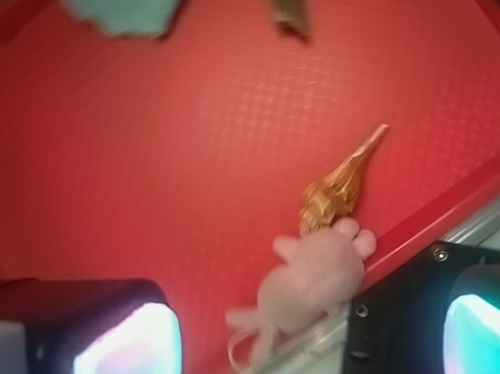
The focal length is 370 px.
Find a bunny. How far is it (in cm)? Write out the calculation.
Position in the image: (322, 274)
Endpoints: (230, 326), (370, 232)
Size in pixels = sqrt((370 - 230)**2 + (326 - 232)**2) = 169 px
Real size ~ 10.4 cm
Depth = focal length * real size / size in pixels = 370 * 10.4 / 169 = 22.8 cm
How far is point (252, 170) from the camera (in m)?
0.244
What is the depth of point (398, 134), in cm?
24.2
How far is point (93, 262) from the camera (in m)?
0.246
